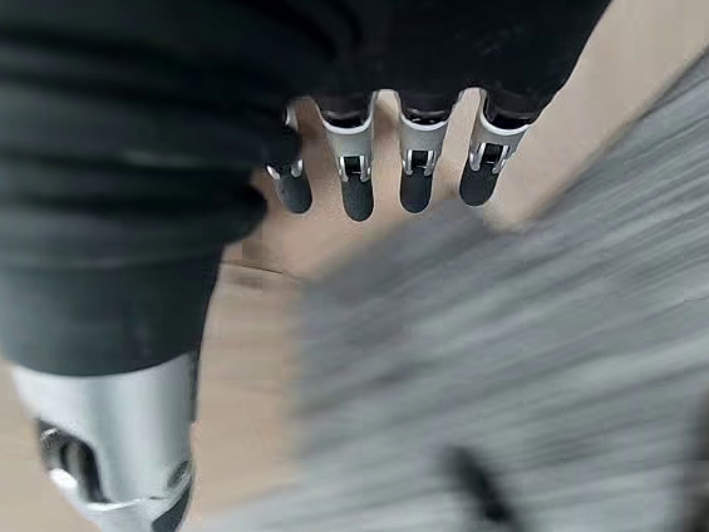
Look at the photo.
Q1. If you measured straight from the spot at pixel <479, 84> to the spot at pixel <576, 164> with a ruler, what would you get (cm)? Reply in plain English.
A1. Around 64.6 cm.

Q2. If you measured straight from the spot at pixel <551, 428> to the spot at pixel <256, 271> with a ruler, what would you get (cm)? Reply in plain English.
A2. Around 58.7 cm.

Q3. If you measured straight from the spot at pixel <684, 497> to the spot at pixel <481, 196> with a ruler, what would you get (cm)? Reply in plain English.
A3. Around 59.2 cm.

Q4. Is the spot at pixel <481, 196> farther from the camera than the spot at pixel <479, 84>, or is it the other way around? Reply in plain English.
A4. My answer is the spot at pixel <481, 196>.

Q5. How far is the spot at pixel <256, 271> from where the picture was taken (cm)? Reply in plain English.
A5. It's 79.2 cm away.

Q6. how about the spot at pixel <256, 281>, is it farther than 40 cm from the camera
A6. Yep

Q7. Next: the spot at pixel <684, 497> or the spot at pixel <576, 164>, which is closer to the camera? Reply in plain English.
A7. That would be the spot at pixel <684, 497>.

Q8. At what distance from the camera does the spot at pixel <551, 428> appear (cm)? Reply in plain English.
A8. Maybe 59.4 cm.

